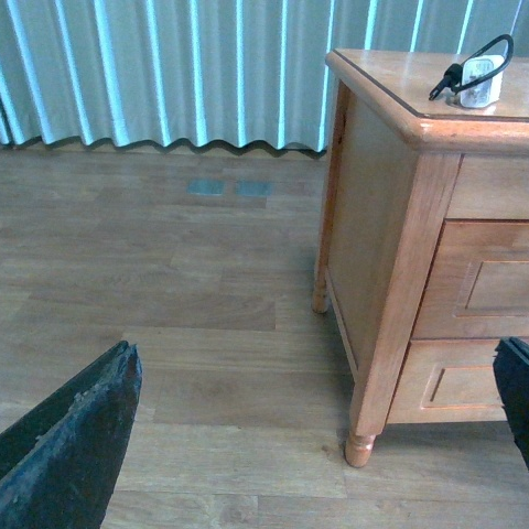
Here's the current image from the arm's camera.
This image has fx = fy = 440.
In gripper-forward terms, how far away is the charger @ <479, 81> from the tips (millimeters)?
299 millimeters forward.
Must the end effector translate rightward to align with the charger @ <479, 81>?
Yes.
